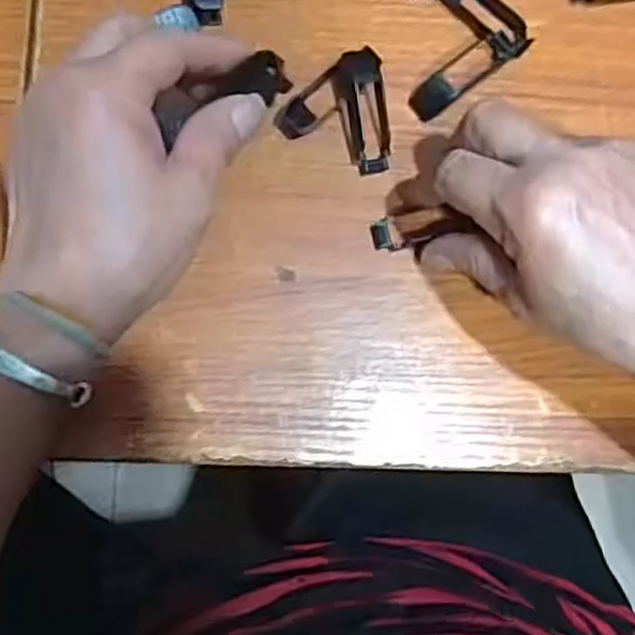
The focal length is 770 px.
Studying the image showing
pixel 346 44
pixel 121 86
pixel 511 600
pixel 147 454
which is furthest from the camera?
pixel 511 600

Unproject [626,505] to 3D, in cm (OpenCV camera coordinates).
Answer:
(36.9, 22.5, 94.0)

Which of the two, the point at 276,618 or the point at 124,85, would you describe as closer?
the point at 124,85

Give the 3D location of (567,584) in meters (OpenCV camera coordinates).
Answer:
(0.140, 0.149, 0.440)

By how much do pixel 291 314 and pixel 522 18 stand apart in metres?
0.186

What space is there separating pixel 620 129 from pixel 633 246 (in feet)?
0.424

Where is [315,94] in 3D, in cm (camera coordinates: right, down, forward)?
(-0.1, -10.6, 36.8)

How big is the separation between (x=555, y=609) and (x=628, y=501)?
0.577 meters

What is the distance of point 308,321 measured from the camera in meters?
0.356

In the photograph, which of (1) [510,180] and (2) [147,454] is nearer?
(1) [510,180]

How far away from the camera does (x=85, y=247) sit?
25.9 cm

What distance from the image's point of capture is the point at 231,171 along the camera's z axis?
0.358 meters

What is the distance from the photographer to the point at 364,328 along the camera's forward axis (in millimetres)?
358

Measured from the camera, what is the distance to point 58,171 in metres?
0.261

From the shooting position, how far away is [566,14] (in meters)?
0.392

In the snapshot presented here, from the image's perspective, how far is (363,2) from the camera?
1.250ft

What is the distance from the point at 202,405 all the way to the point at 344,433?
6.5 centimetres

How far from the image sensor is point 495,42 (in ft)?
1.251

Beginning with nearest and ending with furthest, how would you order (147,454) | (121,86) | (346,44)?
(121,86) < (147,454) < (346,44)

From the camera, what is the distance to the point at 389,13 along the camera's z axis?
0.382 m

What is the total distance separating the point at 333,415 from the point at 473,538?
18.0 centimetres

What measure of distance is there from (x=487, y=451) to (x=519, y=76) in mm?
183

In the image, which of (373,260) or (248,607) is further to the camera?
(248,607)
